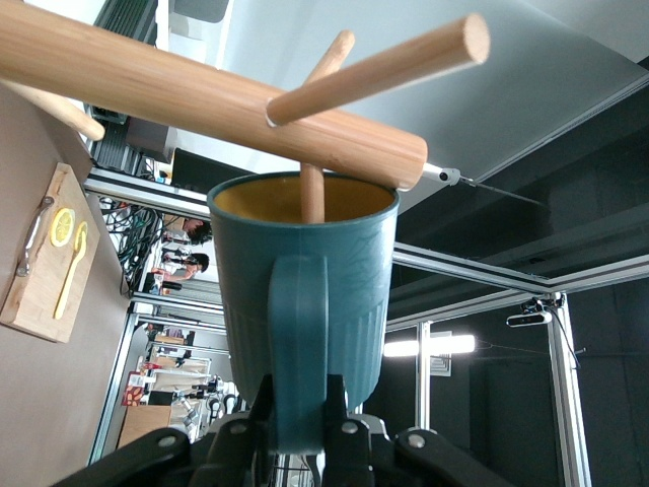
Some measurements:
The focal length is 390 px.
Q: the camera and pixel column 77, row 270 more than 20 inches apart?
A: yes
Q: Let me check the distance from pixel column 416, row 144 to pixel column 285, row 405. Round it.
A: Somewhere around 4 inches.
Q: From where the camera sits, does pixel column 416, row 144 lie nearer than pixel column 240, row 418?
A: no
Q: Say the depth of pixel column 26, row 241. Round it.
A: Somewhere near 21 inches.
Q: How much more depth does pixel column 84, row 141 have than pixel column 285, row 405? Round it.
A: My estimate is 21 inches.
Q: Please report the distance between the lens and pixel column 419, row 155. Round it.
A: 6 inches from the camera.
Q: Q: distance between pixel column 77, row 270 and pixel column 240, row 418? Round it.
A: Around 31 inches, point to point.
